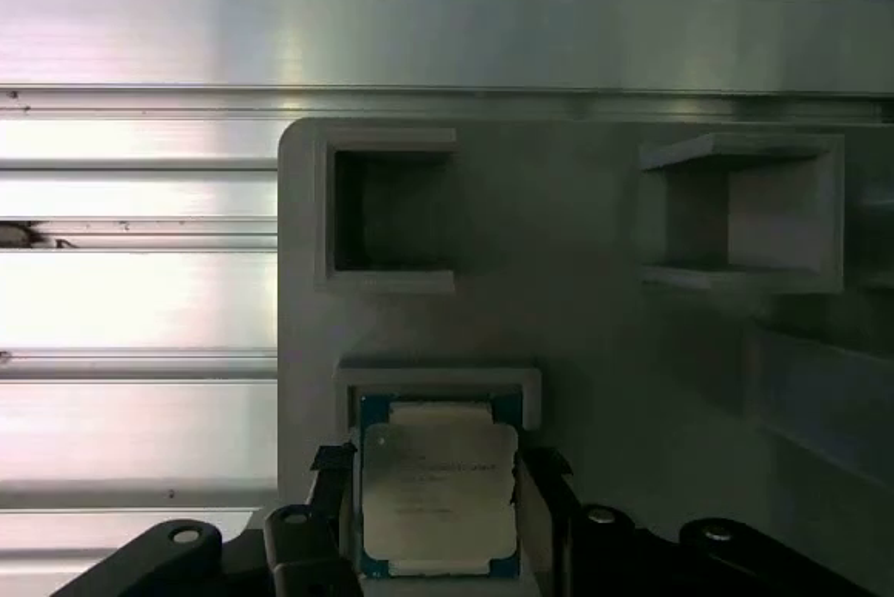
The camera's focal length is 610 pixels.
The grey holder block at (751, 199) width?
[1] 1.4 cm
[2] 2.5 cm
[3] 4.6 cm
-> [3]
